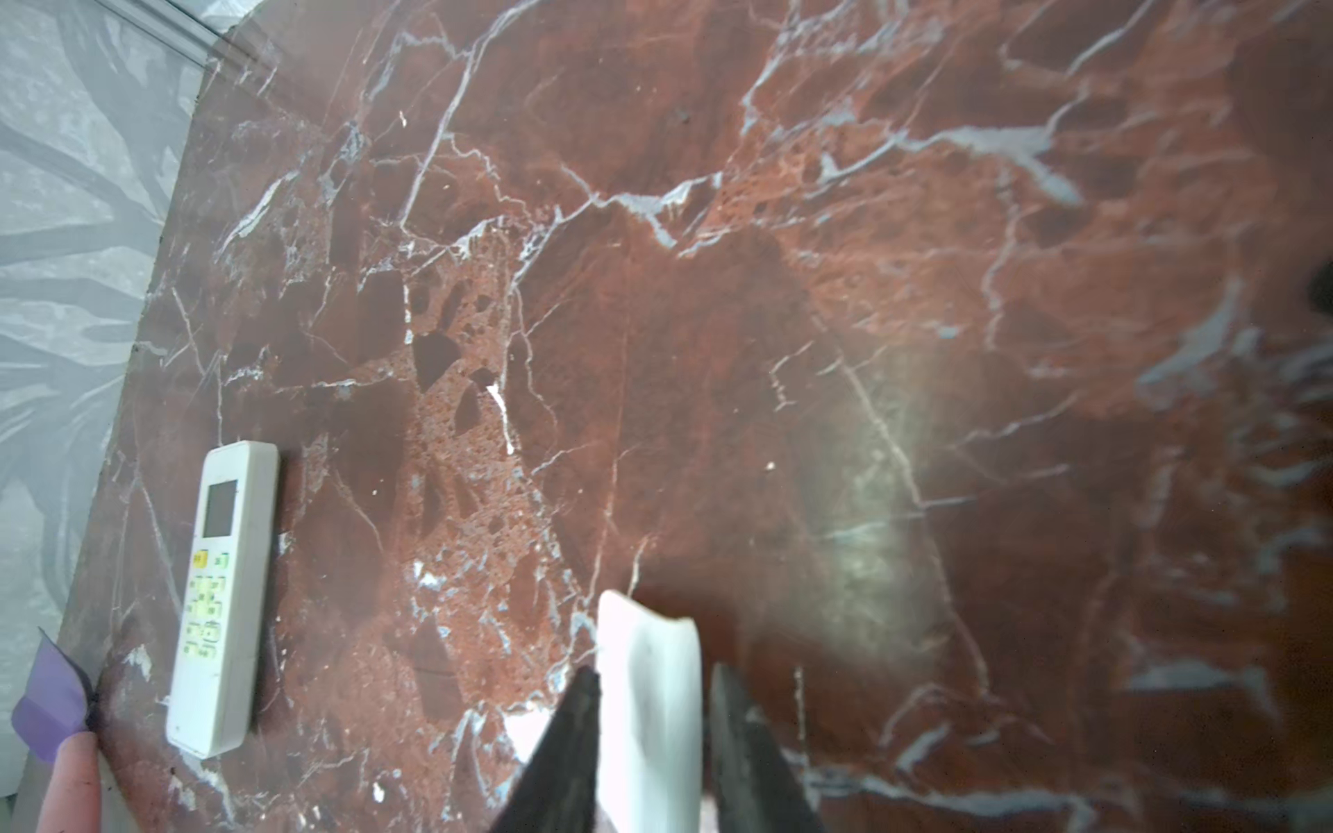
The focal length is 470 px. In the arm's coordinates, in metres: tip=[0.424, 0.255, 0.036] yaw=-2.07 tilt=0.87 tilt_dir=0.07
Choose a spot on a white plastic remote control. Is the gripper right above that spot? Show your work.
White plastic remote control: pixel (238, 484)
Going straight down, the gripper lands at: (672, 674)
Offset right in the image ≈ -0.232 m
Offset up in the image ≈ 0.052 m
Image right, in the arm's axes = (cos(yaw), sin(yaw)) = (cos(-2.07), sin(-2.07)) = (-0.479, -0.878)
Image up, in the arm's axes = (-sin(yaw), cos(yaw)) = (0.878, -0.479)
Move = offset right × image right + offset up × image up = -0.232 × (-0.479, -0.878) + 0.052 × (0.878, -0.479) = (0.157, 0.179) m
Target = tip + move = (0.424, 0.255) + (0.157, 0.179) = (0.581, 0.434) m
Distance to move = √(0.157² + 0.179²) = 0.238 m
Lined up (within 0.02 m)? 0.238 ≥ 0.02, so no
